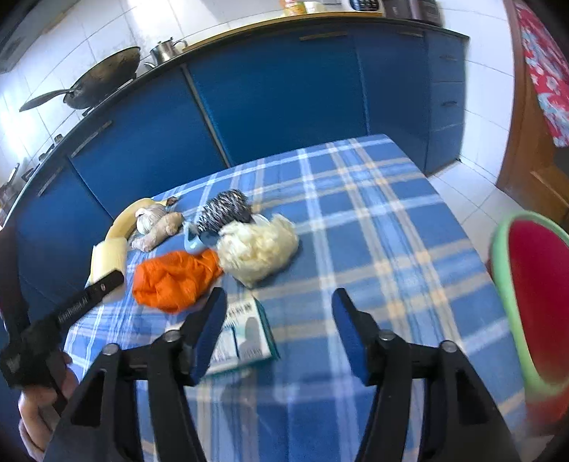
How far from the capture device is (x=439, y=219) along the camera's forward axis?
185 mm

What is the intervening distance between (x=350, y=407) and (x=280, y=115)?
1.986 ft

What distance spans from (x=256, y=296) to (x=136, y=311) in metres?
0.155

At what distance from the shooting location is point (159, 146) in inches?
18.17

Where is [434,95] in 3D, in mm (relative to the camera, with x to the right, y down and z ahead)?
(644, -581, 659)

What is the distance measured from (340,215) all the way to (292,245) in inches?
2.69

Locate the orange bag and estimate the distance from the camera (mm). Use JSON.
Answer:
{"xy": [174, 278], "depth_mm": 173}

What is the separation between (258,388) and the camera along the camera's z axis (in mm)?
130

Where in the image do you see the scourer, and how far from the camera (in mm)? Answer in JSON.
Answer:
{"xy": [226, 210], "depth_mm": 232}

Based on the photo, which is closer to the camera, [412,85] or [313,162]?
[313,162]

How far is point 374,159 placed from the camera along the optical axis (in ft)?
0.917

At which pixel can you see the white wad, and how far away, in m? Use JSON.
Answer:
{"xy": [259, 248], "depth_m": 0.172}

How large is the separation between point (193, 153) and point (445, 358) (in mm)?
595

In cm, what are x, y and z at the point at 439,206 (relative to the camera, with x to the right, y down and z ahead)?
(16.5, -2.6, 19.5)

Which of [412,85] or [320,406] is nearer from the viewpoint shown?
[320,406]

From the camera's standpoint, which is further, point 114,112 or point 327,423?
point 114,112

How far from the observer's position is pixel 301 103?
1.758 ft

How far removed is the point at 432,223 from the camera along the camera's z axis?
18.4 centimetres

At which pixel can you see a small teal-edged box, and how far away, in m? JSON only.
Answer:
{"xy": [245, 336], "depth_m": 0.143}

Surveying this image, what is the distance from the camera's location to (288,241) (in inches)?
7.24

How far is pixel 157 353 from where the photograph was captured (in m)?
0.061
